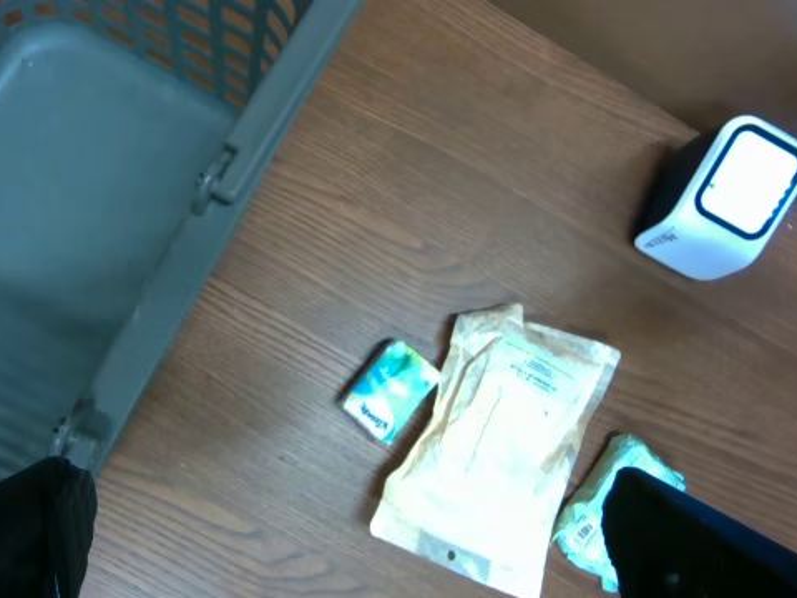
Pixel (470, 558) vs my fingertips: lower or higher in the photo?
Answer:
Lower.
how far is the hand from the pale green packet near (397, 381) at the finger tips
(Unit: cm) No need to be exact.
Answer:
35 cm.
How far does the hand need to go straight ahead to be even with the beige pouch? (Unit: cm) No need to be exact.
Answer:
25 cm.
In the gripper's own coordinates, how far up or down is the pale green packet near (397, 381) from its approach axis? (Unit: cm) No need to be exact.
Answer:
Down 18 cm.
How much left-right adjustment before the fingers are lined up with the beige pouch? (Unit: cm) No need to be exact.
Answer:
Right 11 cm.
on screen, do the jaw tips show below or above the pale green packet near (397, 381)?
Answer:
Below.
